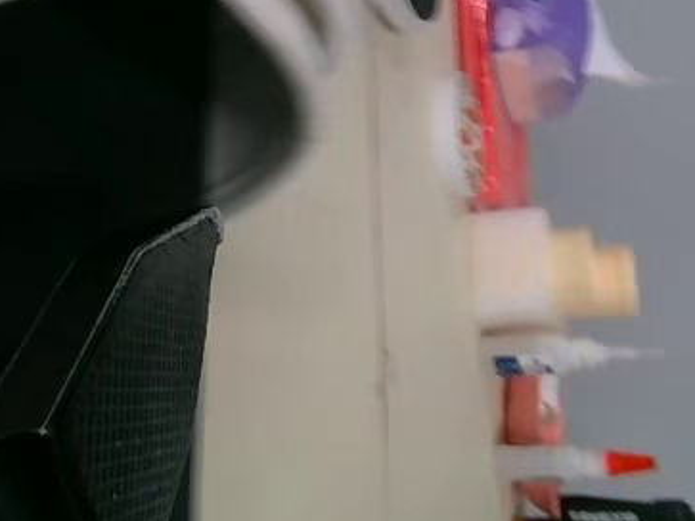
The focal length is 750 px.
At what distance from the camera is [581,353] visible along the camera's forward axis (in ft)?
1.735

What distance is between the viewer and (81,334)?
0.219 feet

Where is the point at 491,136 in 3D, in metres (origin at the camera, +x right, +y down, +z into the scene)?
(0.110, -0.095, 0.565)

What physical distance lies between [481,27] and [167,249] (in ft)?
1.627

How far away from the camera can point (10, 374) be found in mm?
64

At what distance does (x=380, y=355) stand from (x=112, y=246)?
0.268 metres

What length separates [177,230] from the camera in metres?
0.089

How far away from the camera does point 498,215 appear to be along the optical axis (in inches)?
21.36

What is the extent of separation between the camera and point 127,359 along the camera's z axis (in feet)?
0.237

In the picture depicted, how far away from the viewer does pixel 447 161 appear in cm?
47.2

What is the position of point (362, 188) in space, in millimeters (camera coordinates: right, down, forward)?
(7, -33, 338)

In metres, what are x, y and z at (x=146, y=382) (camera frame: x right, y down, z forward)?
(-0.020, 0.012, 0.077)

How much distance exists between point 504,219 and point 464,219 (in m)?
0.042

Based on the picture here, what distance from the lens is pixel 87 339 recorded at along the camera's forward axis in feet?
0.216

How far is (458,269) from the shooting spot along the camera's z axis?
49.6cm
